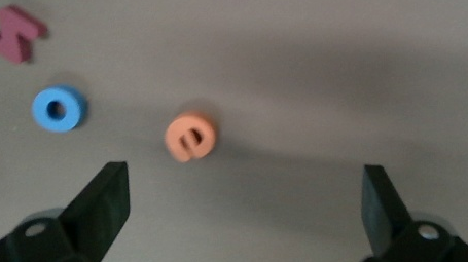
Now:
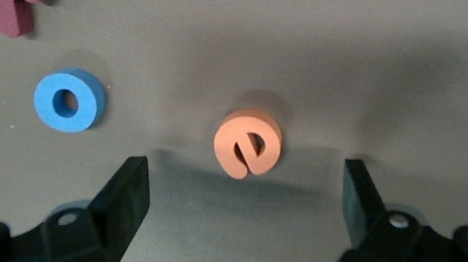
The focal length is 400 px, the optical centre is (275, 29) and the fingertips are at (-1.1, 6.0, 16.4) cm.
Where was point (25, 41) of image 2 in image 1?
[25, 66]
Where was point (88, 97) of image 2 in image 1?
[73, 105]
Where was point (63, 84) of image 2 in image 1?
[54, 97]
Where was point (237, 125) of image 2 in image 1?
[182, 123]
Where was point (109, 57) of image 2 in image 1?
[90, 74]
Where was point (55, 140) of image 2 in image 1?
[48, 138]
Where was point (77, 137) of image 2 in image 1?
[65, 135]
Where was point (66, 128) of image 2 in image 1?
[56, 129]
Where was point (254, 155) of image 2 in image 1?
[194, 145]
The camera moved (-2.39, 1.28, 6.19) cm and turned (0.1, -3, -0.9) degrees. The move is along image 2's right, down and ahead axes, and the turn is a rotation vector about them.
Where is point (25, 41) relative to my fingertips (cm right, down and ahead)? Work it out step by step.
Match in image 1: (25, 66)
Lens distortion: small
Corrected for the turn = (25, 66) rotated by (-0.1, 3, 0.9) degrees = (53, 62)
Disparity in x = 53 - 25 = 28 px
Pixels from centre = 53 - 275 = -222 px
Depth = (focal length × move right - pixels from centre × move ahead) / disparity = (400 × (-2.39) - (-222) × 6.19) / 28 = (-956 - (-1374.18)) / 28 = 418.18 / 28 = 14.9 cm
Right of the camera ≈ -9.5 cm
Down from the camera ≈ 0.5 cm
From the fingertips = (right, down, depth) - fingertips = (-9.5, 0.5, 14.9) - (-1.1, 6.0, 16.4) = (-8.4, -5.5, -1.5) cm
Between the fingers? no
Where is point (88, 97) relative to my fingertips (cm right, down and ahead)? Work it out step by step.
Match in image 1: (73, 105)
Lens distortion: small
Corrected for the turn = (73, 105) rotated by (-0.1, 3, 0.9) degrees = (97, 101)
Disparity in x = 97 - 88 = 9 px, too small to triangulate
Depth ≈ 15.1 cm
Right of the camera = (x - centre x) × depth / focal length = (88 - 275) × 15.1 / 400 = -7.1 cm
Down from the camera = (y - centre y) × depth / focal length = (97 - 29) × 15.1 / 400 = 2.6 cm
From the fingertips = (right, down, depth) - fingertips = (-7.1, 2.6, 15.1) - (-1.1, 6.0, 16.4) = (-6.0, -3.4, -1.3) cm
Between the fingers? no
